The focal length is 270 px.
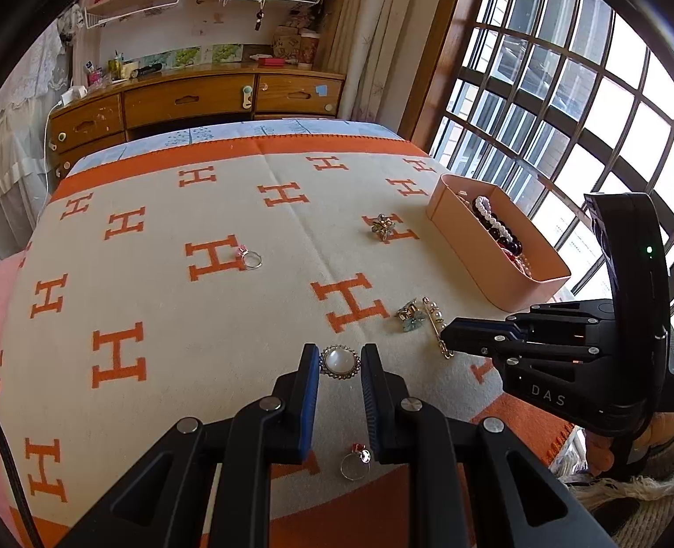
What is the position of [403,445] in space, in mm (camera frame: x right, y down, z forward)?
(19, 49, 65)

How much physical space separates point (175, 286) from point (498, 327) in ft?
0.755

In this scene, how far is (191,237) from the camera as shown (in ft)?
0.698

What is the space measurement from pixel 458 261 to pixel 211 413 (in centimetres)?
25.8

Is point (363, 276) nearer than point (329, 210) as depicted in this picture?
Yes

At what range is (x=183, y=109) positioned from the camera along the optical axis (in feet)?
2.352

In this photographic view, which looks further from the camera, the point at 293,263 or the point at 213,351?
the point at 293,263

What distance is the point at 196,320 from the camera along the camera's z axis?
0.163 metres

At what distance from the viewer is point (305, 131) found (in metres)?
0.443

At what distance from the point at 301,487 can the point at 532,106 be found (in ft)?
2.970

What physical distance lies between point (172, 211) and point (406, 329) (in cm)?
24.4

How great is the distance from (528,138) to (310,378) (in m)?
0.819

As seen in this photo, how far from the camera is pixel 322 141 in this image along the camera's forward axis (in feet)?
1.361

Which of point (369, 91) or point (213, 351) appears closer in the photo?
point (213, 351)

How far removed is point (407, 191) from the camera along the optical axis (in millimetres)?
345

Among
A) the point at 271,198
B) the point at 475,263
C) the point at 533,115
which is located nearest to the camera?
the point at 475,263

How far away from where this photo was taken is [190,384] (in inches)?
5.26

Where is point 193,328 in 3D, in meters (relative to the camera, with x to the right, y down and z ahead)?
(-0.095, 0.035, 0.158)

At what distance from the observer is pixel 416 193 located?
13.68 inches

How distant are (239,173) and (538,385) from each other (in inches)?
13.46

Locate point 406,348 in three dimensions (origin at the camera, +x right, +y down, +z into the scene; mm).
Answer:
(49, 52, 181)

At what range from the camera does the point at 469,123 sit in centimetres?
71.0

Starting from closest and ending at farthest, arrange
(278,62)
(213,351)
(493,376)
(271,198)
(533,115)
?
1. (213,351)
2. (493,376)
3. (271,198)
4. (533,115)
5. (278,62)
